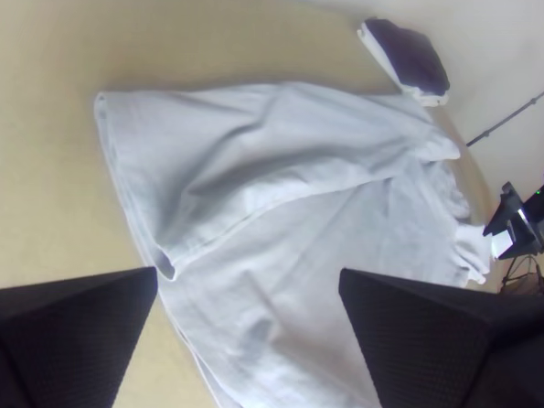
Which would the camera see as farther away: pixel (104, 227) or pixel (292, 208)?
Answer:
pixel (292, 208)
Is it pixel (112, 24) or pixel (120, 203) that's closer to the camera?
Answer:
pixel (120, 203)
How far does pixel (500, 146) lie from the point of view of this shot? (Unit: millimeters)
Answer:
1230
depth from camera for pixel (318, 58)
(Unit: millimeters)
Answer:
465
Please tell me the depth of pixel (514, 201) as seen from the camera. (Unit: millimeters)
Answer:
435
